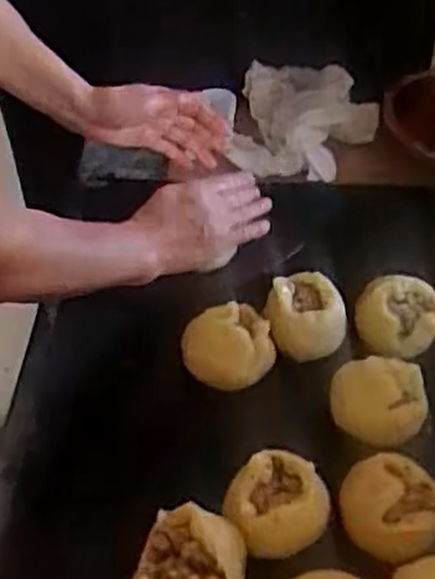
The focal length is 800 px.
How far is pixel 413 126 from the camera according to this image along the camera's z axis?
0.917m

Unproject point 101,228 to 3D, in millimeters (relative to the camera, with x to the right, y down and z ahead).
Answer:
(-102, -54, 701)

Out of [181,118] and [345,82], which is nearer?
[181,118]

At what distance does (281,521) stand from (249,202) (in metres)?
0.331

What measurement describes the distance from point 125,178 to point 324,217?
9.37 inches

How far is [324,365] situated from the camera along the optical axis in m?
0.746

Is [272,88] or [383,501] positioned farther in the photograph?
[272,88]

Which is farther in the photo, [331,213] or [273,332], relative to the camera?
[331,213]

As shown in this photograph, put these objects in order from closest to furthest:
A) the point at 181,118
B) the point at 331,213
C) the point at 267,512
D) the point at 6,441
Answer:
1. the point at 267,512
2. the point at 6,441
3. the point at 181,118
4. the point at 331,213

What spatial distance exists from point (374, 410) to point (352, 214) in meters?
0.309

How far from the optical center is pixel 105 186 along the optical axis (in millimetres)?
955

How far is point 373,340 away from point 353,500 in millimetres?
169

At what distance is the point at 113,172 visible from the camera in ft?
3.113

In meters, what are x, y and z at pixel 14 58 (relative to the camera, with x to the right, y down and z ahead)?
(-0.206, -0.234, 0.792)

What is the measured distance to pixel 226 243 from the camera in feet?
2.550

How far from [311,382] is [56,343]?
0.244m

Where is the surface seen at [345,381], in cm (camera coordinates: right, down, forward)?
(10.8, 7.7, 69.1)

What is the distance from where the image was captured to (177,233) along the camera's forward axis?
2.479 ft

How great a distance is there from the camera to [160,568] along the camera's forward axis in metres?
0.599

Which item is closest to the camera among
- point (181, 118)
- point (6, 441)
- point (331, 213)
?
point (6, 441)

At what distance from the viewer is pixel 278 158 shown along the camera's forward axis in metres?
0.950

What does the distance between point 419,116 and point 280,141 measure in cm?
16.7

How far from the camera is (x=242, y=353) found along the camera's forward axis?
2.348 ft
